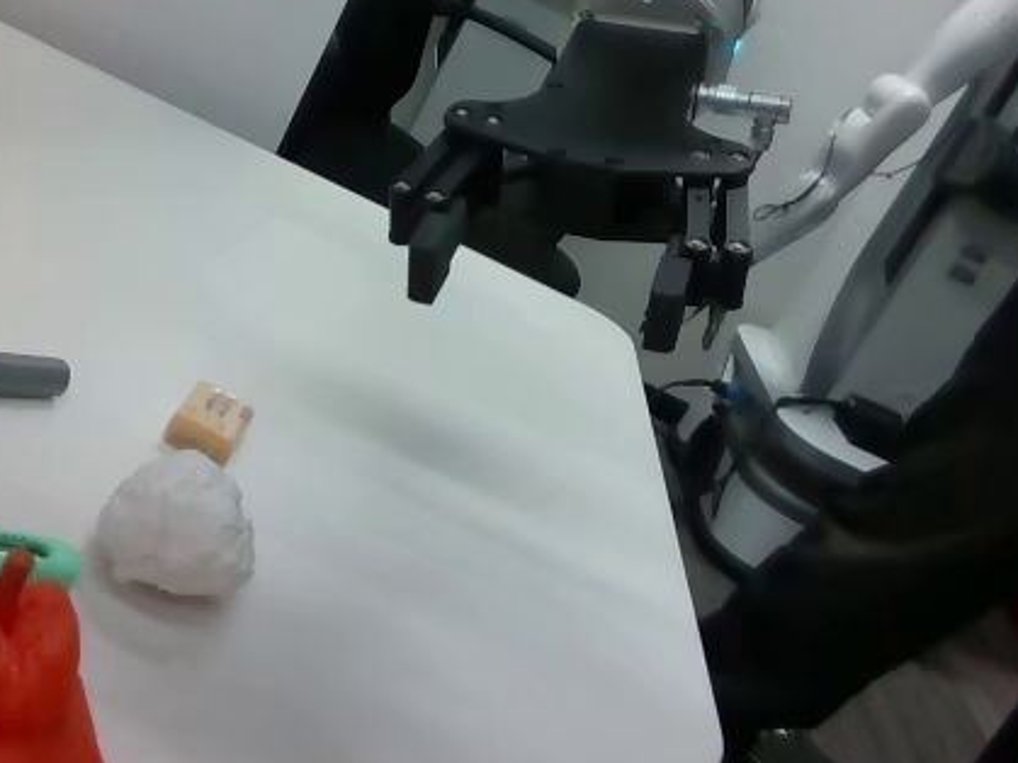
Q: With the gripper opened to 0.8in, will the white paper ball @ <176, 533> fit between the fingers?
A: nope
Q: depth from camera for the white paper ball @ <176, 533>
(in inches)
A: 15.7in
